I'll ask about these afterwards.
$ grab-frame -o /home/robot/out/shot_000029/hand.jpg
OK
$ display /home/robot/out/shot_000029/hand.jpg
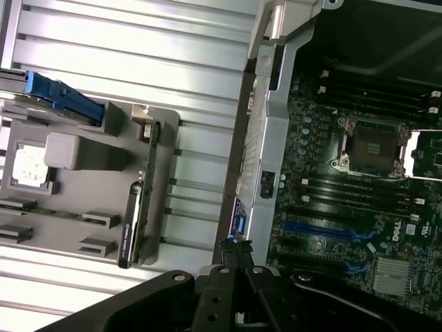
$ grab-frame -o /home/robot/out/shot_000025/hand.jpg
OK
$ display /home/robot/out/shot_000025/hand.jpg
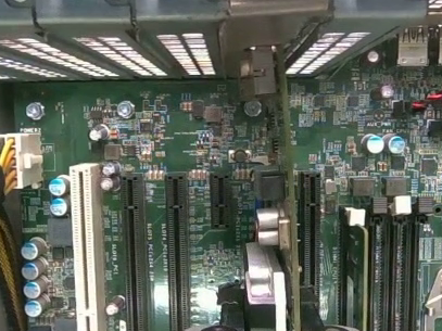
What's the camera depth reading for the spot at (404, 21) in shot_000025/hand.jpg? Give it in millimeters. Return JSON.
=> {"result_mm": 91}
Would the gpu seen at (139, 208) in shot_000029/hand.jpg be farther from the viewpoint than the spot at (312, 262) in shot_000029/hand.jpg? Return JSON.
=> {"result": false}
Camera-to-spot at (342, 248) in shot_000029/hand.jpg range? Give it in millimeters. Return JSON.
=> {"result_mm": 347}
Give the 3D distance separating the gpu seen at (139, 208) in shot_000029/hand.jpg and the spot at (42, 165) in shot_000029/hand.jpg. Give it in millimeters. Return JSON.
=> {"result_mm": 159}
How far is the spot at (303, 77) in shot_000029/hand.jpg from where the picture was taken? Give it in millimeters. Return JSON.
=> {"result_mm": 347}
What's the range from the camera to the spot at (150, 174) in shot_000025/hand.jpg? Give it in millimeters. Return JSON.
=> {"result_mm": 202}
